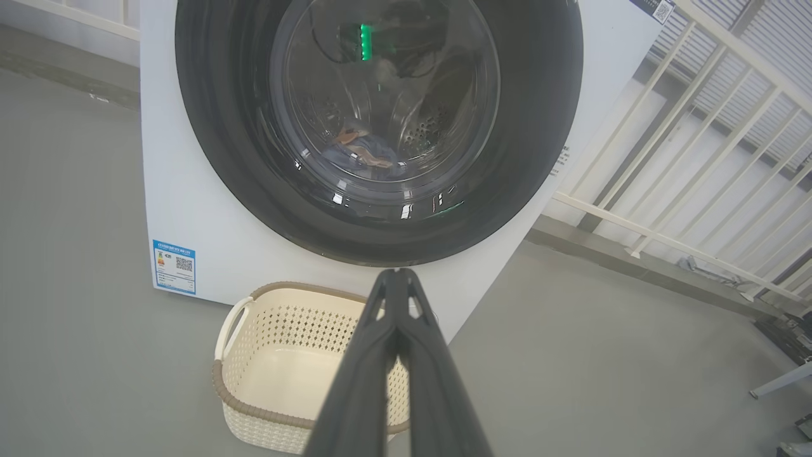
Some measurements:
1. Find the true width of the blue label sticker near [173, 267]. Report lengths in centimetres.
6.9 centimetres
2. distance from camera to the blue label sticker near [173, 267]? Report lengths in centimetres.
49.5 centimetres or so.
